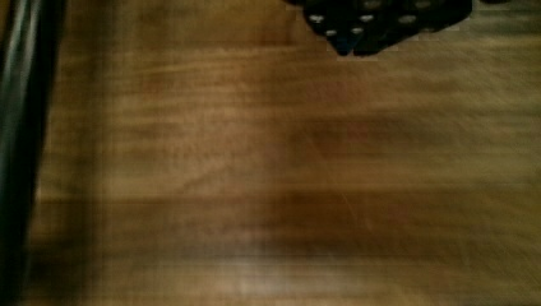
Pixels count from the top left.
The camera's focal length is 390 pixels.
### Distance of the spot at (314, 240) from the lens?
19.8 cm

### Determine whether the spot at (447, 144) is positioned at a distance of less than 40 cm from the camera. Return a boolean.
true

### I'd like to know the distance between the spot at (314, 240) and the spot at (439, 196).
6.7 cm

